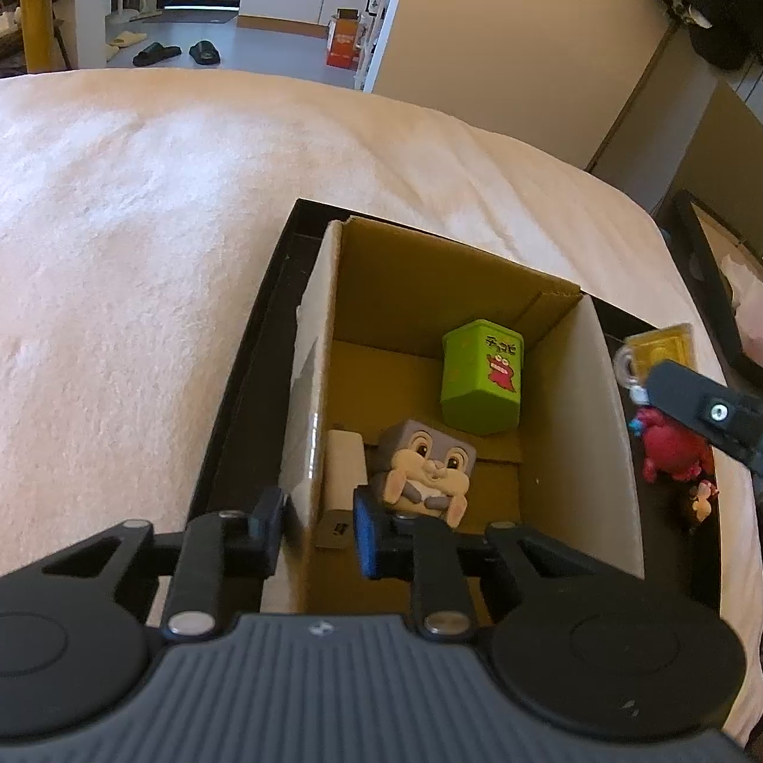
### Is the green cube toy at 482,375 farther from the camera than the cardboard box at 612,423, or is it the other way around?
the green cube toy

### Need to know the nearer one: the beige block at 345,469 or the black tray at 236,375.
the beige block

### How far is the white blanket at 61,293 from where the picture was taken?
258 mm

